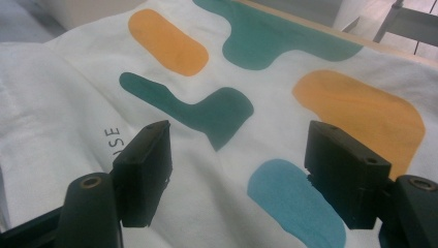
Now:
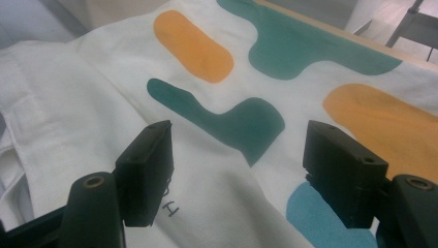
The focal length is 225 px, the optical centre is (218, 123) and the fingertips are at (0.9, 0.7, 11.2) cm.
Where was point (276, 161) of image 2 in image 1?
[242, 144]
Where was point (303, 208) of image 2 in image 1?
[264, 184]
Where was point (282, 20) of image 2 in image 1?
[254, 14]
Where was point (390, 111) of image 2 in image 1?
[354, 93]
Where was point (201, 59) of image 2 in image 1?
[176, 54]
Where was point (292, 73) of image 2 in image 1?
[264, 64]
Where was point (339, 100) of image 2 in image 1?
[307, 86]
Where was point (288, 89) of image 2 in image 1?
[260, 78]
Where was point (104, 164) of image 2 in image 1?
[76, 152]
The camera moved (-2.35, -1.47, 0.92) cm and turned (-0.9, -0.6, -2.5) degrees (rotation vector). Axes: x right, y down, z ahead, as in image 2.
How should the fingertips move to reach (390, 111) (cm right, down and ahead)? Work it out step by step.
Match in image 1: (354, 93)
Lens distortion: small
With the camera's turn undone = (354, 93) rotated by (0.9, 0.6, 2.5) degrees = (359, 95)
Shift in x = 359 - 390 = -31 px
Pixels from centre = 359 - 218 = 141 px
Depth = (focal length * move right - pixels from centre * move ahead) / shift = (225 * (-2.35) - 141 * 0.92) / (-31) = (-528.75 - 129.72) / (-31) = -658.47 / (-31) = 21.2 cm
Right of the camera ~ 16.4 cm
Down from the camera ~ -1.2 cm
Offset = (right, down, depth) - fingertips = (16.4, -1.2, 21.2) - (0.9, 0.7, 11.2) = (15.5, -1.9, 10.0) cm
If I closed now, would that point be between the fingertips? no
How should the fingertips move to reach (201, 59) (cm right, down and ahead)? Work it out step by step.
Match in image 1: (176, 54)
Lens distortion: small
With the camera's turn undone = (176, 54) rotated by (0.9, 0.6, 2.5) degrees = (181, 49)
Shift in x = 181 - 201 = -20 px
Pixels from centre = 181 - 218 = -37 px
Depth = (focal length * move right - pixels from centre * move ahead) / shift = (225 * (-2.35) - (-37) * 0.92) / (-20) = (-528.75 - (-34.04)) / (-20) = -494.71 / (-20) = 24.7 cm
Right of the camera = (x - centre x) * depth / focal length = (201 - 218) * 24.7 / 225 = -1.9 cm
Down from the camera = (y - centre y) * depth / focal length = (59 - 123) * 24.7 / 225 = -7.0 cm
Offset = (right, down, depth) - fingertips = (-1.9, -7.0, 24.7) - (0.9, 0.7, 11.2) = (-2.8, -7.7, 13.5) cm
If I closed now, would that point be between the fingertips? no
